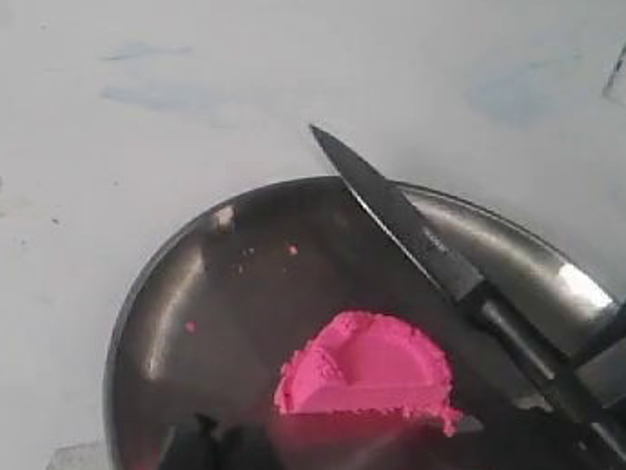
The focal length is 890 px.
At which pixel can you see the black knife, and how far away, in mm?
[483,318], 414 mm

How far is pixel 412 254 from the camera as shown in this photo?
0.44 m

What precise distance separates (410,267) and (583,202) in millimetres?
127

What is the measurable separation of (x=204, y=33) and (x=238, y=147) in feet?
0.33

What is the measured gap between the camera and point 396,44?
576mm

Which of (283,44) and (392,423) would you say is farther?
(283,44)

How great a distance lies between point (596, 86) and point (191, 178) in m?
0.28

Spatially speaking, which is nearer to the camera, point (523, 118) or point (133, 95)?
point (133, 95)

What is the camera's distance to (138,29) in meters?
0.53

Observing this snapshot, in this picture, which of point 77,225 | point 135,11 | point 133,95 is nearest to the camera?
point 77,225

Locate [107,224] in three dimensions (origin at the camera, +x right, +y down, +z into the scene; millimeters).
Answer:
(-98, -5, 420)

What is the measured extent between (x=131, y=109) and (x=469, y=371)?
22.2 cm

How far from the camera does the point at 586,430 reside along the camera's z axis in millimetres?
380

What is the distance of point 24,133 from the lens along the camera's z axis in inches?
17.63

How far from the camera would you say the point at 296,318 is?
1.333ft

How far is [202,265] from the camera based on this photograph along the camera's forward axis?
40.2cm

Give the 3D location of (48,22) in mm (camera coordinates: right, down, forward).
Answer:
(-155, -125, 513)

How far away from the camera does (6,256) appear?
39.2cm
